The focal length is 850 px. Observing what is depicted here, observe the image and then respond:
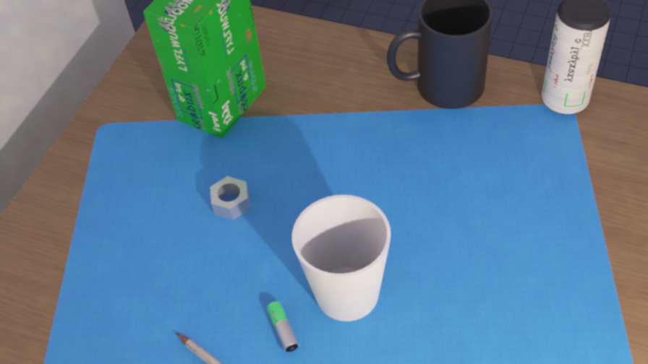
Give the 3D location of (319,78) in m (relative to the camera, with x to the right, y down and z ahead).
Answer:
(-0.006, -0.125, 1.022)

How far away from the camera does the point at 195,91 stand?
92.6 cm

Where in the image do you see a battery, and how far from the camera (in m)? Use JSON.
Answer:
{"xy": [283, 326], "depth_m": 0.805}

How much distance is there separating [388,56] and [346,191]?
0.158 metres

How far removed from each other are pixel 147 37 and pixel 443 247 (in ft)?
1.593

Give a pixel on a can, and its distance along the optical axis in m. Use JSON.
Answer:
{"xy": [575, 54], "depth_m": 0.881}

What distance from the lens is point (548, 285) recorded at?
2.712 feet

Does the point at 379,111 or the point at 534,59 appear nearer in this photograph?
the point at 379,111

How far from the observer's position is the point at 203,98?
0.928 meters

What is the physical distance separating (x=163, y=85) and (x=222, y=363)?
0.387 m

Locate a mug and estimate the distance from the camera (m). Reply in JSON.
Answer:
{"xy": [448, 56], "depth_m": 0.912}

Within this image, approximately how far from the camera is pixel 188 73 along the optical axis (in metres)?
0.906

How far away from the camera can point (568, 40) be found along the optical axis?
87.2cm

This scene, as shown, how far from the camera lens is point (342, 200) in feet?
2.570

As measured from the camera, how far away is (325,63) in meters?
1.037

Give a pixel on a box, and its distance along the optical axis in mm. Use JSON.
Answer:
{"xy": [207, 59], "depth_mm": 883}

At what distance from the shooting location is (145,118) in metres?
1.003

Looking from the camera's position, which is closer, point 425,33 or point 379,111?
point 425,33

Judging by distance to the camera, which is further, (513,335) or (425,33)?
(425,33)

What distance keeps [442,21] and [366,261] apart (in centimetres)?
30.9

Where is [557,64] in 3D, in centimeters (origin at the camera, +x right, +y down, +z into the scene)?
(24.9, -12.5, 90.5)
